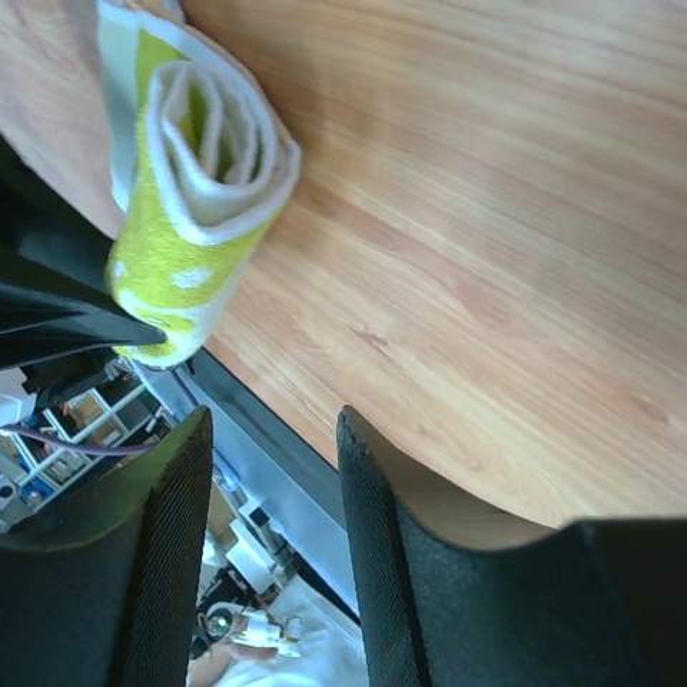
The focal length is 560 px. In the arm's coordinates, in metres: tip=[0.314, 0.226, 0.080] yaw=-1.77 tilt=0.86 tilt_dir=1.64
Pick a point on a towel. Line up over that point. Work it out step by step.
Towel: pixel (205, 158)
Where the gripper would land: (438, 280)
Error right in the image: about -0.064 m
Error up in the image: about 0.028 m
Image right, in the arm's axes = (cos(yaw), sin(yaw)) = (cos(-1.77), sin(-1.77)) = (-0.198, -0.980)
Image up, in the arm's axes = (-sin(yaw), cos(yaw)) = (0.980, -0.198)
Move = error right * image right + error up * image up = -0.064 * (-0.198, -0.980) + 0.028 * (0.980, -0.198) = (0.040, 0.057) m
New position = tip + move = (0.314, 0.226) + (0.040, 0.057) = (0.354, 0.283) m
Length of the move = sqrt(0.040^2 + 0.057^2) = 0.070 m
Lined up already (within 0.02 m)? 0.070 >= 0.02, so no
